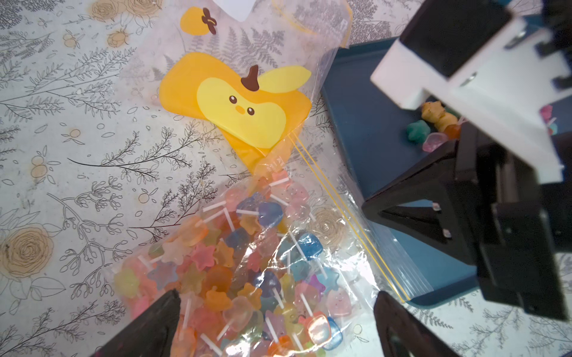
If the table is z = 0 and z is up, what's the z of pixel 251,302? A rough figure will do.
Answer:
2 cm
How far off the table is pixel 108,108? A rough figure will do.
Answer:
0 cm
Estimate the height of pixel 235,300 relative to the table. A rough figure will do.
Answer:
2 cm
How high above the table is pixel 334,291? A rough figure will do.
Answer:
0 cm
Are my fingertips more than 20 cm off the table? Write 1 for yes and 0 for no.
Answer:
0
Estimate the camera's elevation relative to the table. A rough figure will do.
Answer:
19 cm
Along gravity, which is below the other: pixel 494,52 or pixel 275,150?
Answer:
pixel 275,150
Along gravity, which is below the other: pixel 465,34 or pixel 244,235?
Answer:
pixel 244,235
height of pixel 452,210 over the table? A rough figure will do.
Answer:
9 cm
